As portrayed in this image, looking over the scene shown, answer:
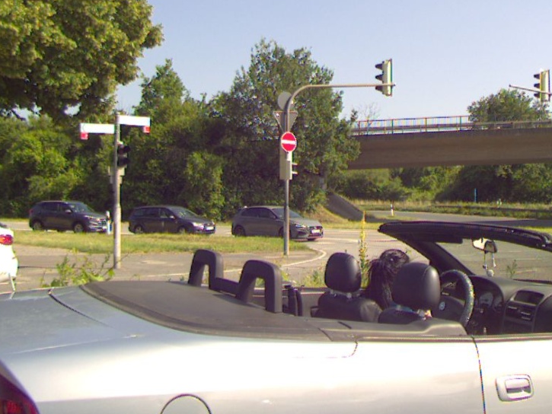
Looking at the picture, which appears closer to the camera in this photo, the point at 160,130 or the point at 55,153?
the point at 160,130

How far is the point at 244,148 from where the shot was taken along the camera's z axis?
5198cm

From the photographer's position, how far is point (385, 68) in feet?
84.0

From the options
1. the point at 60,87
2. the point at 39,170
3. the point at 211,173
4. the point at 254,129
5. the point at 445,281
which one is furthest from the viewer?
the point at 39,170

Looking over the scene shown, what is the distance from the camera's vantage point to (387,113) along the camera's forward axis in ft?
180

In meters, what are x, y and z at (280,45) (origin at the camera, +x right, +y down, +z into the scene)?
(0.31, -10.23, 48.81)

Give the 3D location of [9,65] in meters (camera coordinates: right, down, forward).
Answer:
(-6.71, -3.45, 19.05)

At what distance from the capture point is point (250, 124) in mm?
47890

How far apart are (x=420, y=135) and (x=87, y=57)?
38.8 meters

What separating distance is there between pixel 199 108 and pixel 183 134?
4.46 metres

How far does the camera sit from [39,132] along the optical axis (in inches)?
2206

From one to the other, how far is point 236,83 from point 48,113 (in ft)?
85.2

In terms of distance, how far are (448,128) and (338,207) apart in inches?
416

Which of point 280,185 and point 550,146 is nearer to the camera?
point 280,185

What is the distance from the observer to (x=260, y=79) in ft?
157

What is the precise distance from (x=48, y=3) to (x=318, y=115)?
30712 mm

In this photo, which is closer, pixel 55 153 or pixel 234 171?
pixel 234 171

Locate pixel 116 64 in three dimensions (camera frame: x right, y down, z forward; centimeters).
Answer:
(-457, -395, 2150)

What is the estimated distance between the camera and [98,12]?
20649 mm

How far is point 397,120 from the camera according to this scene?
55806mm

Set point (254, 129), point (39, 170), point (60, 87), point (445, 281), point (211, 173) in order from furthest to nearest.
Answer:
point (39, 170) > point (254, 129) > point (211, 173) > point (60, 87) > point (445, 281)

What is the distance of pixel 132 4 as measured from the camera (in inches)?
842

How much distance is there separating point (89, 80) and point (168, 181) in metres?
26.6
